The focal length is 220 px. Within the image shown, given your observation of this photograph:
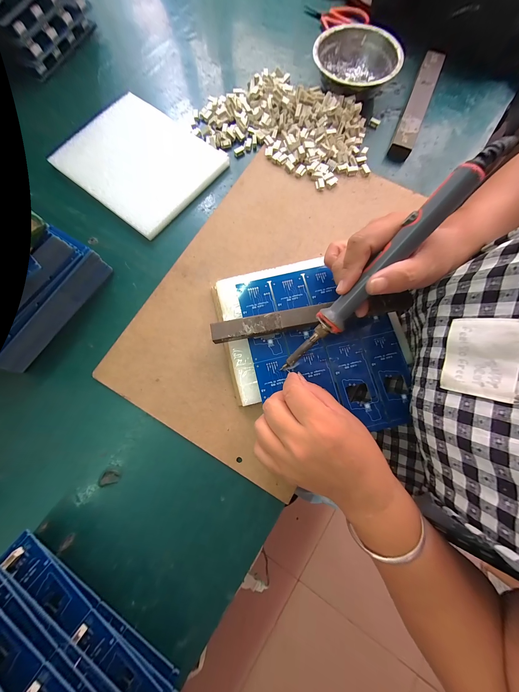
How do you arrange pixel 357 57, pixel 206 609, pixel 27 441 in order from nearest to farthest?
pixel 206 609, pixel 27 441, pixel 357 57

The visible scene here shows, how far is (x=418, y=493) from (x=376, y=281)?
236 mm

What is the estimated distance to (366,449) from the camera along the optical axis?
17.6 cm

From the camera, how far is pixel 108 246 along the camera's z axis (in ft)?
0.979

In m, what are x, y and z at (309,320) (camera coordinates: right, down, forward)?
(0.054, -0.027, 0.234)

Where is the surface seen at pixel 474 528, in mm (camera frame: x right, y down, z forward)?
(146, 123, 149)

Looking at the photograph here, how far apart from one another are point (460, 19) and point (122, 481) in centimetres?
77.0

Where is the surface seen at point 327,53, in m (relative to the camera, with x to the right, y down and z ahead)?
(0.102, -0.442, 0.331)

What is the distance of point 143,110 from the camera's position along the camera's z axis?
333mm

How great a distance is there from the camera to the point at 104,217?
0.306 m

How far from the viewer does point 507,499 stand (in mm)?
135

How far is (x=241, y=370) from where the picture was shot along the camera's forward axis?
248mm

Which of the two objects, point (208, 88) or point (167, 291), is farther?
point (208, 88)

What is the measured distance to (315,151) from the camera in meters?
0.316

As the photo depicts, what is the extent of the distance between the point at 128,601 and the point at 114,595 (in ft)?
0.048

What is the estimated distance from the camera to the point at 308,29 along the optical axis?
1.215 feet

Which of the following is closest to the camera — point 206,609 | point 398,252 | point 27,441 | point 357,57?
point 398,252

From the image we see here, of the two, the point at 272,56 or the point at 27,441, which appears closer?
the point at 27,441

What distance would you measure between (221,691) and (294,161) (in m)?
1.774

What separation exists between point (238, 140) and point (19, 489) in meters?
0.521

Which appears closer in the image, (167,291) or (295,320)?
(295,320)

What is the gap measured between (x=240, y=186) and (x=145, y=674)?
1.753 ft

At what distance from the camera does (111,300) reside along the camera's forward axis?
0.922 feet
